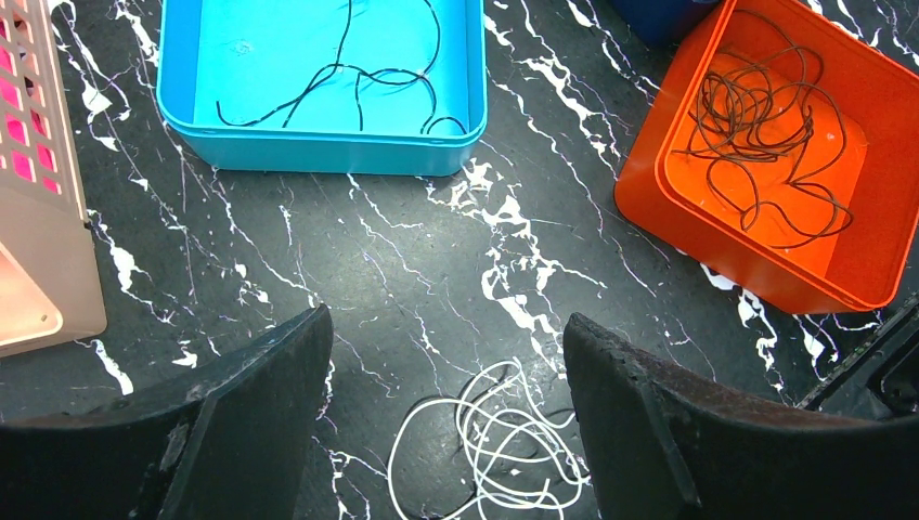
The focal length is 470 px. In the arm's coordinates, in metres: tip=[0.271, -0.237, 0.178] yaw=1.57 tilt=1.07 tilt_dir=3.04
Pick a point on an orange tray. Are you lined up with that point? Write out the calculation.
Orange tray: pixel (664, 205)
Going straight down, the gripper lands at: (401, 336)
Gap right in the image ≈ 0.164 m
Gap up in the image ≈ 0.085 m
Image right, in the arm's axes = (cos(yaw), sin(yaw)) = (cos(1.57), sin(1.57)) = (0.001, 1.000)
Image up, in the arm's axes = (-sin(yaw), cos(yaw)) = (-1.000, 0.001)
Move = gap right × image right + gap up × image up = 0.164 × (0.001, 1.000) + 0.085 × (-1.000, 0.001) = (-0.085, 0.164) m
Target = tip + move = (0.271, -0.237) + (-0.085, 0.164) = (0.186, -0.073) m
Length of the move = √((-0.085)² + 0.164²) = 0.185 m
Lined up (within 0.02 m)? 0.185 ≥ 0.02, so no
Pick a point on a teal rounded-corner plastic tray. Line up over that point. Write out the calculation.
Teal rounded-corner plastic tray: pixel (247, 49)
Going straight down, the gripper lands at: (401, 336)
Gap right in the image ≈ -0.110 m
Gap up in the image ≈ 0.191 m
Image right, in the arm's axes = (cos(yaw), sin(yaw)) = (cos(1.57), sin(1.57)) = (0.001, 1.000)
Image up, in the arm's axes = (-sin(yaw), cos(yaw)) = (-1.000, 0.001)
Move = gap right × image right + gap up × image up = -0.110 × (0.001, 1.000) + 0.191 × (-1.000, 0.001) = (-0.191, -0.110) m
Target = tip + move = (0.271, -0.237) + (-0.191, -0.110) = (0.080, -0.347) m
Length of the move = √((-0.191)² + (-0.110)²) = 0.220 m
Lined up to begin with (within 0.02 m)? 0.220 ≥ 0.02, so no
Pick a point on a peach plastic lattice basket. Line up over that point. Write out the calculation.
Peach plastic lattice basket: pixel (55, 302)
Going straight down, the gripper lands at: (401, 336)
Gap right in the image ≈ -0.180 m
Gap up in the image ≈ 0.013 m
Image right, in the arm's axes = (cos(yaw), sin(yaw)) = (cos(1.57), sin(1.57)) = (0.001, 1.000)
Image up, in the arm's axes = (-sin(yaw), cos(yaw)) = (-1.000, 0.001)
Move = gap right × image right + gap up × image up = -0.180 × (0.001, 1.000) + 0.013 × (-1.000, 0.001) = (-0.013, -0.180) m
Target = tip + move = (0.271, -0.237) + (-0.013, -0.180) = (0.258, -0.417) m
Length of the move = √((-0.013)² + (-0.180)²) = 0.180 m
Lined up to begin with (within 0.02 m)? 0.180 ≥ 0.02, so no
